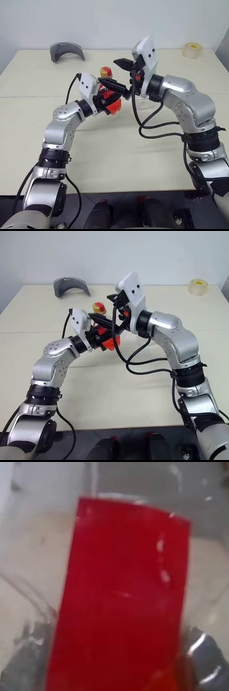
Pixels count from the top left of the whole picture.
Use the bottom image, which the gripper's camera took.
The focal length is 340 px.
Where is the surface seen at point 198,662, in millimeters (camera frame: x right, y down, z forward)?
(39, 40, 157)

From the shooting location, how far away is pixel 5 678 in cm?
13.8

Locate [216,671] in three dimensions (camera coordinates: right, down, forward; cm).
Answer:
(4.6, 4.3, 15.2)

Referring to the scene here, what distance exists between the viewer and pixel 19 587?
0.712 ft

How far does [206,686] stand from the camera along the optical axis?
0.457 ft

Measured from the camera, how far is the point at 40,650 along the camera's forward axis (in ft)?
0.496

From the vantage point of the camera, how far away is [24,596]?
0.204 metres

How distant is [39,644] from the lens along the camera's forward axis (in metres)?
0.157

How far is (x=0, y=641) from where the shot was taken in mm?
184

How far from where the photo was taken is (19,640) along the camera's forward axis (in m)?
0.171
